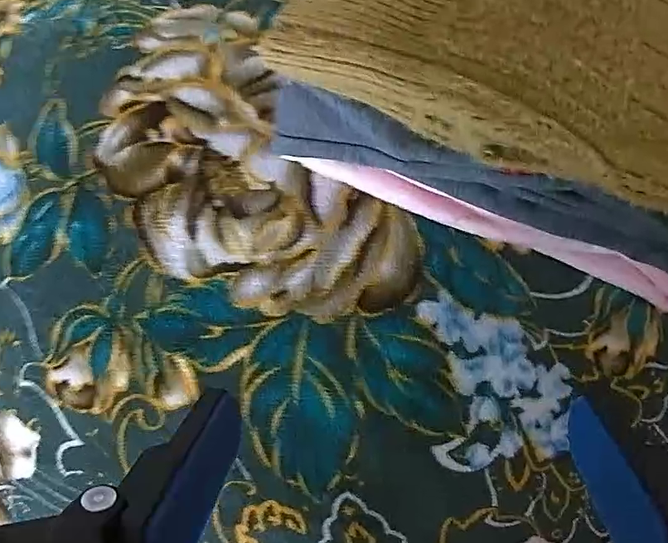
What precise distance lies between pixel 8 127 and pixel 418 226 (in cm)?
31.1

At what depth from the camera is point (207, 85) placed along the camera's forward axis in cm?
31.7

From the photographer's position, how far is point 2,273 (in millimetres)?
304

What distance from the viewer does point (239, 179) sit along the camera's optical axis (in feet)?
1.014

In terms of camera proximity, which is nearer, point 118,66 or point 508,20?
point 508,20

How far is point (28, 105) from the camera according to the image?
0.319 meters

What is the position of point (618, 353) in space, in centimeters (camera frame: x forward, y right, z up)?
(30.0, 19.0, -5.7)

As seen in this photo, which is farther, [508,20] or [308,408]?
[308,408]

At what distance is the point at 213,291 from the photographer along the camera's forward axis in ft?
0.993

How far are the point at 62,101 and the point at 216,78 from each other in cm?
12.0

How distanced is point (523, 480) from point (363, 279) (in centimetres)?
16.5

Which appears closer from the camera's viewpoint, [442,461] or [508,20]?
[508,20]

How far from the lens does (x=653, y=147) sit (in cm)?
18.2

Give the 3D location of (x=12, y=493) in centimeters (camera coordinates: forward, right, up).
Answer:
(28.4, -23.5, -15.5)

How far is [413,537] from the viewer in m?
0.286

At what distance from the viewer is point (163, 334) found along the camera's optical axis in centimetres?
30.0

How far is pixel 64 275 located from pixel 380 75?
243 millimetres

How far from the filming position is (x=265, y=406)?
29.5cm

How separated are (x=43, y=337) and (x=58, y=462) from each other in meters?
0.083

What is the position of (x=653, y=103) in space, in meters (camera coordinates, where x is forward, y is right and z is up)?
(0.183, 0.139, 0.075)

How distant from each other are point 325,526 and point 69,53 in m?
0.373
